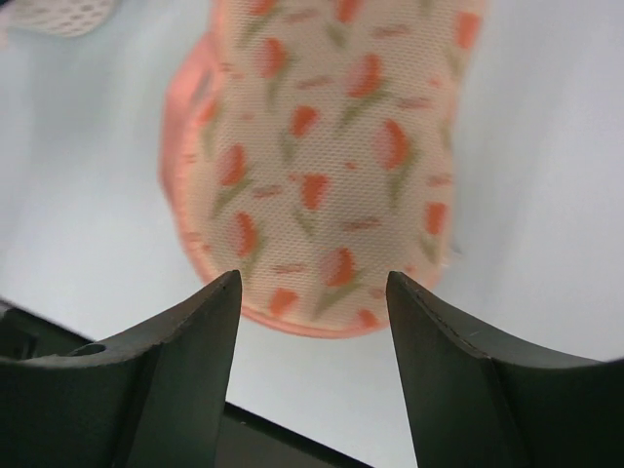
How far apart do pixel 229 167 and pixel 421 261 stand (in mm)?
146

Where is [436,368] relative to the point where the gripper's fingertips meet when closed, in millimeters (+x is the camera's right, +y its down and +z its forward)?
(29, 14, -60)

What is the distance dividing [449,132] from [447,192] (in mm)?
41

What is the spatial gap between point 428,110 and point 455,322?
18.8 centimetres

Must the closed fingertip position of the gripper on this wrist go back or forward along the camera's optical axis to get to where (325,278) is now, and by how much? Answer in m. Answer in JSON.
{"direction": "forward", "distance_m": 0.104}

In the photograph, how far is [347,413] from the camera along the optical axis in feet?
0.927

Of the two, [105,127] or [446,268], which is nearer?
[446,268]

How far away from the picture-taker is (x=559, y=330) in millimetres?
249

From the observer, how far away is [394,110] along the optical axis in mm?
241

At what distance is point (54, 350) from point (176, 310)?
30.8 centimetres

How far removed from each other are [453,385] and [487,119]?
0.740ft

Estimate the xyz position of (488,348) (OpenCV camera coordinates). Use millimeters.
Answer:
(34, 22, 75)

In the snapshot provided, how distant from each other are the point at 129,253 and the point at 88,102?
137mm

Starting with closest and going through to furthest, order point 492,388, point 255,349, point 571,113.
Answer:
point 492,388
point 571,113
point 255,349

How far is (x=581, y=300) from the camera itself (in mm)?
245

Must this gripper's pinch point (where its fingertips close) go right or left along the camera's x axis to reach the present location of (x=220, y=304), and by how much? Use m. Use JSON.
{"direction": "left", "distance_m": 0.028}

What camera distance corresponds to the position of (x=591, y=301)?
24.4 centimetres

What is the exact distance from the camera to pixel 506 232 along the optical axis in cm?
25.4

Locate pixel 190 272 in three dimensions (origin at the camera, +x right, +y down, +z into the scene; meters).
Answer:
(-0.102, 0.029, 0.308)

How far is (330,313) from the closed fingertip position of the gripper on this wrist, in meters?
0.113

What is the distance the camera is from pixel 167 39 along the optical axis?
1.024 ft

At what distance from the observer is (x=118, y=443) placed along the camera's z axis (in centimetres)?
6.4

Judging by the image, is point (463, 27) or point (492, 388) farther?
point (463, 27)

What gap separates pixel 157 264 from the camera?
315mm

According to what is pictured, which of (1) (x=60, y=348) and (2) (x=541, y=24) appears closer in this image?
(2) (x=541, y=24)

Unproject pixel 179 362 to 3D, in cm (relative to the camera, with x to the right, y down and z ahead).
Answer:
(-3.0, 2.8, 8.3)

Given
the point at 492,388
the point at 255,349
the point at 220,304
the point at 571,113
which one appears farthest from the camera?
the point at 255,349
